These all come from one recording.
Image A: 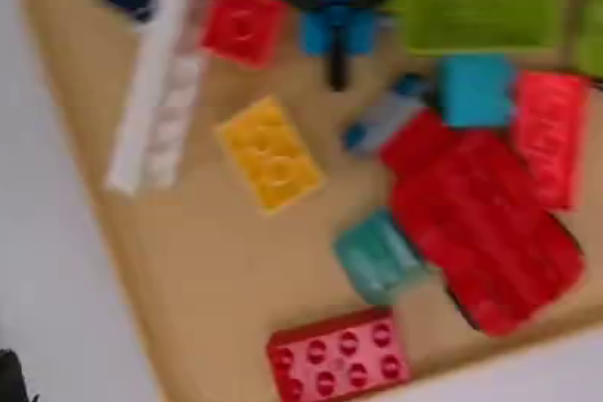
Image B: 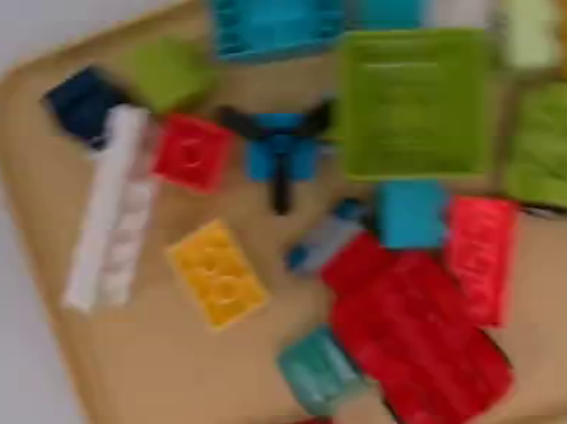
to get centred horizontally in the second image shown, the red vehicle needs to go left.
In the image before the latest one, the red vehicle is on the right.
